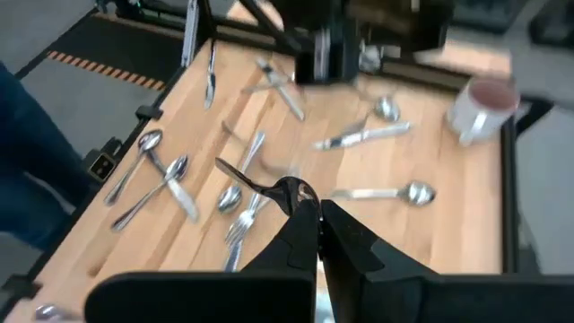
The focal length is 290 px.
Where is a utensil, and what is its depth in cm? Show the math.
Position in the image: (150, 139)
Edge pixels: (104, 201), (157, 129)
Size in the image = √((157 - 104)² + (201 - 129)²) = 89 px
True size ≈ 17.3 cm
Distance from the camera = focal length · true size / size in the image = 290 · 17.3 / 89 = 56.4 cm
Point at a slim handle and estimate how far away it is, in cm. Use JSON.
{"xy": [260, 137], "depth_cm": 60.2}
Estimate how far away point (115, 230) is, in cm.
50.9
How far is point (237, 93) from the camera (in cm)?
66.9
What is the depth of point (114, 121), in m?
1.766
